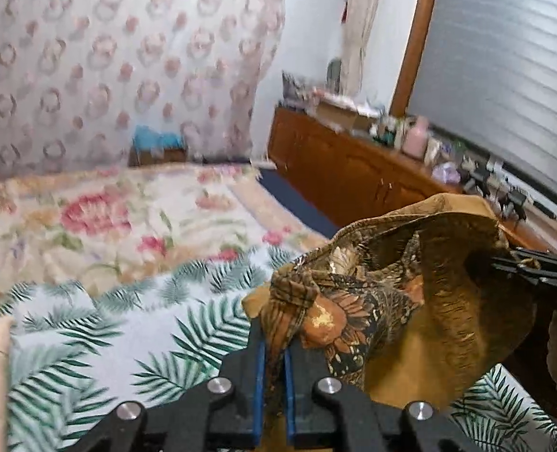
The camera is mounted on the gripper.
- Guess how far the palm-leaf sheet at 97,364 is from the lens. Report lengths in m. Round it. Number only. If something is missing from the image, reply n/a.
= 0.21
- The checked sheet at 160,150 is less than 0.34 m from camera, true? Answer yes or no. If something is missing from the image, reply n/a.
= n/a
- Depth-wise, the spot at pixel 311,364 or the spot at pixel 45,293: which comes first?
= spot at pixel 311,364
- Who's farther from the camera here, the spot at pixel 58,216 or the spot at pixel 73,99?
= spot at pixel 73,99
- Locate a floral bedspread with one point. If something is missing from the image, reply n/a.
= 101,225
